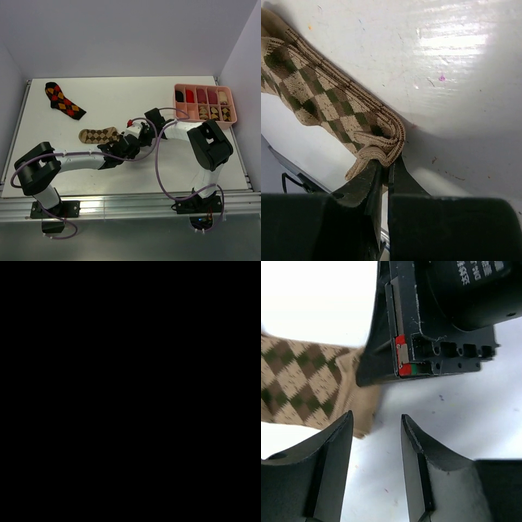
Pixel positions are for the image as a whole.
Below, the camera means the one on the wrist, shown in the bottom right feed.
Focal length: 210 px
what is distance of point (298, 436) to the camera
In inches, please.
About 7.8 in.
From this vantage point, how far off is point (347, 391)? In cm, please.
About 19.8 cm.
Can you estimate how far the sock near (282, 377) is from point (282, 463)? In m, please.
About 0.160 m.
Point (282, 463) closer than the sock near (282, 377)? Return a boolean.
True
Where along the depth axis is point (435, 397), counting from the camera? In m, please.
About 0.206 m.
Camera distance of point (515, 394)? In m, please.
About 0.210 m.
